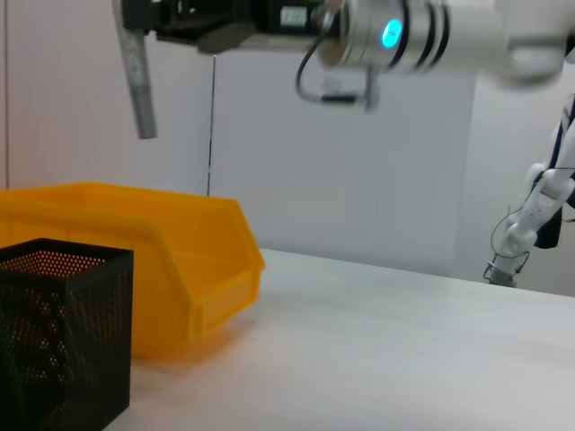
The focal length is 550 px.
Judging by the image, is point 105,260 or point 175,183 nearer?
point 105,260

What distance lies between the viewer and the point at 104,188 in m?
0.566

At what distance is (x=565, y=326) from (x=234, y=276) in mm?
365

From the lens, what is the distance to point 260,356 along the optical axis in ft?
1.510

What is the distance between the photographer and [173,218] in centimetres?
53.9

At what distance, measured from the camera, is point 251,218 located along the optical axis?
0.867 metres

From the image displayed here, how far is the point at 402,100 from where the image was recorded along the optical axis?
0.784 m

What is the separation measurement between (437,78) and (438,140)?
0.282 ft

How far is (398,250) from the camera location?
80.7 centimetres

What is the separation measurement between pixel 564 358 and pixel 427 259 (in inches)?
12.08

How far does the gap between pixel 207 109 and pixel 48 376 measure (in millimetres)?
617

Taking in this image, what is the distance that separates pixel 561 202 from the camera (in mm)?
1648

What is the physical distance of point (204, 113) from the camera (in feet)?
2.791

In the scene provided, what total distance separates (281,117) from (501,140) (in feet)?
5.147

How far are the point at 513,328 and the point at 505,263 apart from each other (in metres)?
1.306

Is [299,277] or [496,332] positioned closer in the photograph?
[496,332]

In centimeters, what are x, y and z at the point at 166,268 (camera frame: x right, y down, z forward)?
(-8.4, 3.7, 40.2)

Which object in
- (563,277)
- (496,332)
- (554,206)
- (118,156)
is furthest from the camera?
(563,277)

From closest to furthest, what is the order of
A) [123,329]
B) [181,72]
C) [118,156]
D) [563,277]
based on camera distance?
[123,329] → [118,156] → [181,72] → [563,277]

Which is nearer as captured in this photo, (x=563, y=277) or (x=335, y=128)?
(x=335, y=128)

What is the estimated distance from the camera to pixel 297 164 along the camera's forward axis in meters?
0.837

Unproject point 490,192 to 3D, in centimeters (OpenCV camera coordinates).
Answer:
(83.3, -10.1, 219.4)

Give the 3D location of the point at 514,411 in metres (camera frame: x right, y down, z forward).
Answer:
(0.168, 0.140, 0.400)
